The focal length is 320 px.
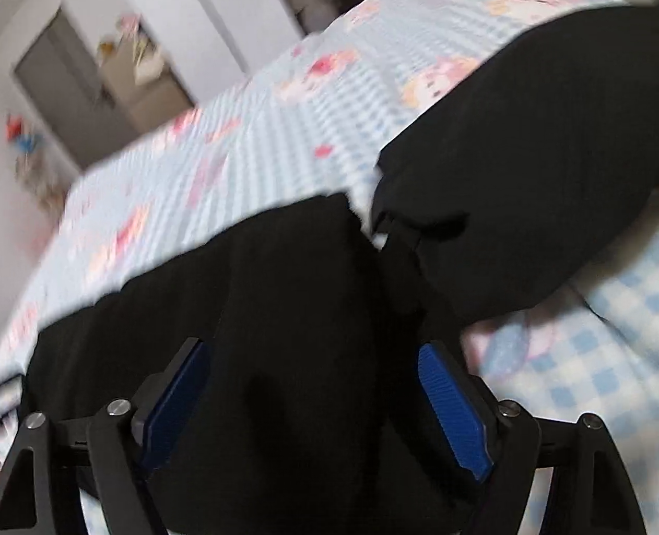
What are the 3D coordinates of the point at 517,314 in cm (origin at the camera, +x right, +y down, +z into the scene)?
(11.0, 2.8, 16.4)

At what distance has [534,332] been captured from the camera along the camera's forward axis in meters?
0.153

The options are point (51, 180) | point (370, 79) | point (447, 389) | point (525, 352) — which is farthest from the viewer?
point (51, 180)

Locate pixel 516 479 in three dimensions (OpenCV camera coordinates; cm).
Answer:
(4.0, 4.5, 4.8)

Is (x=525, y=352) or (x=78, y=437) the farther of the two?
(x=525, y=352)

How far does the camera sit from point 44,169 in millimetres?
1895

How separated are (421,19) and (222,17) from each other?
145.8 centimetres

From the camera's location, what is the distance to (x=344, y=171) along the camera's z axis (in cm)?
35.0

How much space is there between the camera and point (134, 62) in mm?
1435

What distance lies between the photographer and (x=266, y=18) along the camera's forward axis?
135.5 cm

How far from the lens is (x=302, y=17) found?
4.610ft

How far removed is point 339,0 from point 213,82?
889mm

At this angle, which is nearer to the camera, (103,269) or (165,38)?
(103,269)

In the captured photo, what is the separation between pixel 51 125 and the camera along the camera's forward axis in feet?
6.244

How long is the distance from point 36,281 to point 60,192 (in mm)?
2064

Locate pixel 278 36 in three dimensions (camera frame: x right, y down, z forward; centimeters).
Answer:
(-26.9, -129.0, 144.0)

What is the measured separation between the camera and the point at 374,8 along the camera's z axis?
644 mm

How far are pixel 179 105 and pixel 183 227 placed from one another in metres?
1.775

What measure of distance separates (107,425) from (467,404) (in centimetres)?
9.4

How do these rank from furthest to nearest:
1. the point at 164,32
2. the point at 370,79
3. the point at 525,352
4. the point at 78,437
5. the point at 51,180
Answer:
the point at 51,180 > the point at 164,32 > the point at 370,79 > the point at 525,352 > the point at 78,437

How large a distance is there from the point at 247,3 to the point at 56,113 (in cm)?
207.8

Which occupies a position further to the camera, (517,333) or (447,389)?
(517,333)

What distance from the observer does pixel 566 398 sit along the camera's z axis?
0.397 feet
